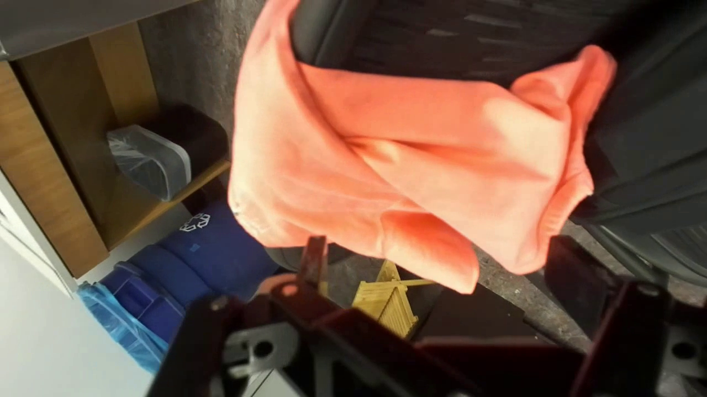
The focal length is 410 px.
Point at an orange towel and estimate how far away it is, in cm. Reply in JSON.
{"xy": [409, 166], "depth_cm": 19.0}
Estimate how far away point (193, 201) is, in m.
2.11
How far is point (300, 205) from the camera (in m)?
0.22
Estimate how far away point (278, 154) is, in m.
0.19
